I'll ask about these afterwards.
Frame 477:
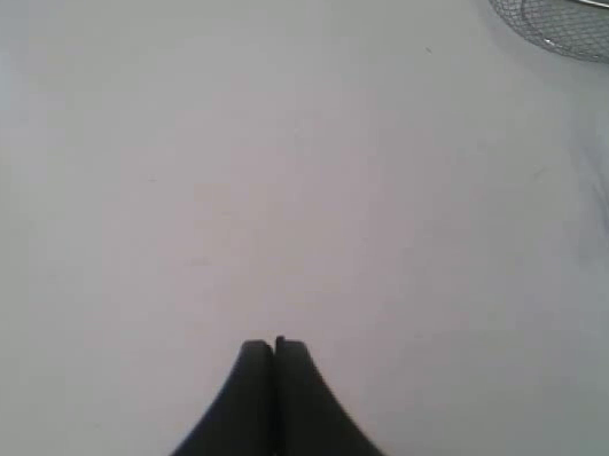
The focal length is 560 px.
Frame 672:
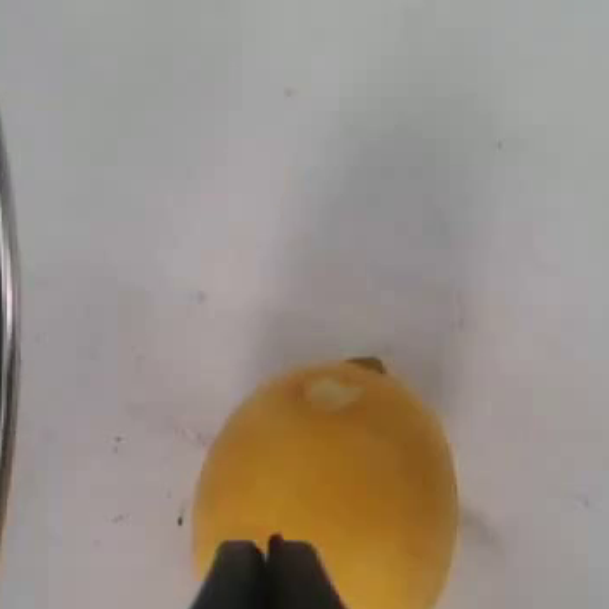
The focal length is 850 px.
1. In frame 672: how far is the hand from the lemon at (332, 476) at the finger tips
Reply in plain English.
The separation between the fingertips and the lemon at (332, 476) measures 0.044 m.
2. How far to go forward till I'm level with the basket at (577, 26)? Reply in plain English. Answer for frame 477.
The remaining forward travel before the fingers are even with the basket at (577, 26) is 0.230 m.
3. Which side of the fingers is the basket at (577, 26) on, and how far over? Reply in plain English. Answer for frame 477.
In the left-right direction, the basket at (577, 26) is displaced from the claw by 0.169 m to the right.
